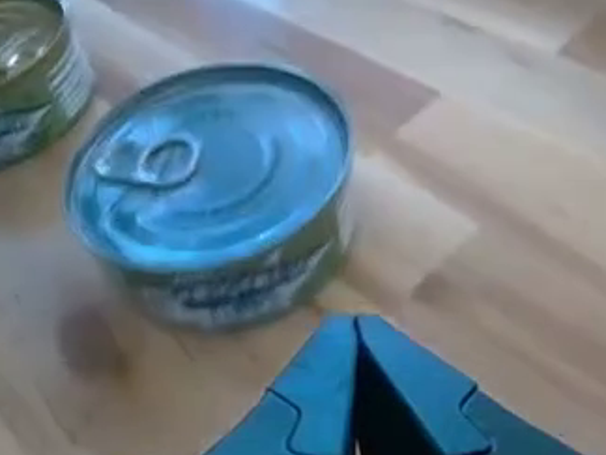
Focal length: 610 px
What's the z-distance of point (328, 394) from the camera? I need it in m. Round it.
0.07 meters or so.
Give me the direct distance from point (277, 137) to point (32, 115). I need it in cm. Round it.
Looks like 11 centimeters.
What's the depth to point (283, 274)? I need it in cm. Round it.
I'd say 16 centimeters.
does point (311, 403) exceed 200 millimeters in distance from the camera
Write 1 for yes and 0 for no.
0
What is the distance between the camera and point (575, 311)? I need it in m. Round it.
Close to 0.16 meters.
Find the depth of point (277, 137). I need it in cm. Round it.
About 18 centimeters.
